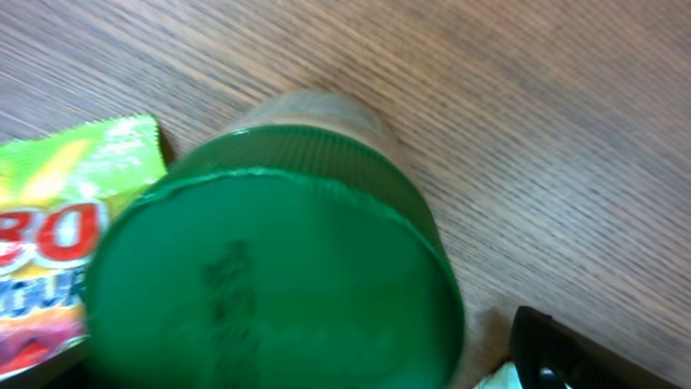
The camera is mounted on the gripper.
[request] Where is the green lid seen at 272,282 left-right relative to the gripper fingers, and how far?
[reply] Left by 0.011 meters
[request] How far is the packet seen at 76,174 laterally from where the fingertips are?
[reply] Left by 0.097 meters
[request] How far forward must the end effector still travel before its fingertips come level with the packet seen at 76,174?
[reply] ~0.045 meters
[request] Compute the depth of the green lid seen at 272,282 in camera coordinates.
[reply] ~0.056 meters
